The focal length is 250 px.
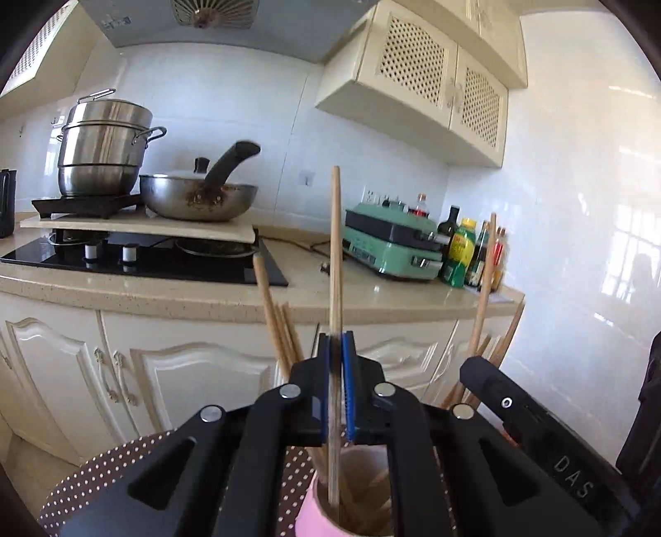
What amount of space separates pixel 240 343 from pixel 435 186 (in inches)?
45.13

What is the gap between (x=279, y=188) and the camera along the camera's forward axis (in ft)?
2.92

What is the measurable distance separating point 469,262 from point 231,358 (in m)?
0.76

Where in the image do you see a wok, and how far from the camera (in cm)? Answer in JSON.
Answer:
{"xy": [198, 198], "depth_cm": 43.5}

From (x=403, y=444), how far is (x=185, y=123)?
1.01m

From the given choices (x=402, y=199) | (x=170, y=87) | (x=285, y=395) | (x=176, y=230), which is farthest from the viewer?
(x=402, y=199)

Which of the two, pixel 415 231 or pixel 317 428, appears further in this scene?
pixel 415 231

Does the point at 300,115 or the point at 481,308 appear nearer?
the point at 481,308

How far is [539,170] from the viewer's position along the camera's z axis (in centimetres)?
69.1

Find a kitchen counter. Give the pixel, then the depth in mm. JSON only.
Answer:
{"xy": [165, 289], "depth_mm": 350}

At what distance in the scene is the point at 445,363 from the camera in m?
0.68

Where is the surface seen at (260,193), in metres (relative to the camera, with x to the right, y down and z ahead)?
(-0.263, -0.305, 0.872)

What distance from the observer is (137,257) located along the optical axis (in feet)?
1.31

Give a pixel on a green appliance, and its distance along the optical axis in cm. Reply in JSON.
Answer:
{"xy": [393, 244], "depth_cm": 65.7}

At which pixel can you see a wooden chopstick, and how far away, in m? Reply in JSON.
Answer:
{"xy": [335, 256], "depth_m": 0.154}

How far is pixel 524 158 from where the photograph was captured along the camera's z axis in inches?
29.48

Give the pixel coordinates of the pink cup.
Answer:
[314, 512]

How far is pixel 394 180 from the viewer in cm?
105.2

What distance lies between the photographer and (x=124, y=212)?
462 mm

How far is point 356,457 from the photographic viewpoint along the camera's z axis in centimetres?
15.1

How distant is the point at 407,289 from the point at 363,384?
0.60 metres

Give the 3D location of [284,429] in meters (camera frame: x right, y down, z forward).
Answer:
(-0.014, 0.044, 0.062)

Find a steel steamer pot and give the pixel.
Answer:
(103,149)
